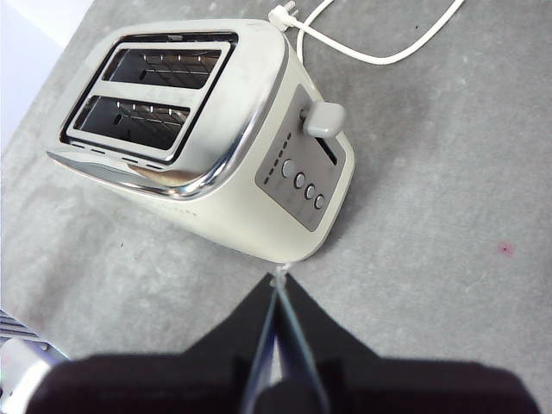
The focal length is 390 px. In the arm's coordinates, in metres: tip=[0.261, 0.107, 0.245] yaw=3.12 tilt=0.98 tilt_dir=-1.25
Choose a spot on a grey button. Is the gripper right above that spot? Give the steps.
Grey button: pixel (323, 118)
Where the gripper would land: (407, 370)
Offset right in the picture ~ -0.011 m
Offset up in the picture ~ 0.156 m
Picture right, in the arm's axes = (cos(yaw), sin(yaw)) = (cos(3.12), sin(3.12)) = (-1.000, 0.022)
Picture up, in the arm's axes = (-sin(yaw), cos(yaw)) = (-0.022, -1.000)
Move = offset right * picture right + offset up * picture up = -0.011 * (-1.000, 0.022) + 0.156 * (-0.022, -1.000) = (0.008, -0.156) m
New position = tip + move = (0.261, 0.107) + (0.008, -0.156) = (0.269, -0.049) m
Length of the move = sqrt(0.008**2 + (-0.156)**2) = 0.156 m
Lined up (within 0.02 m)? 0.156 >= 0.02, so no
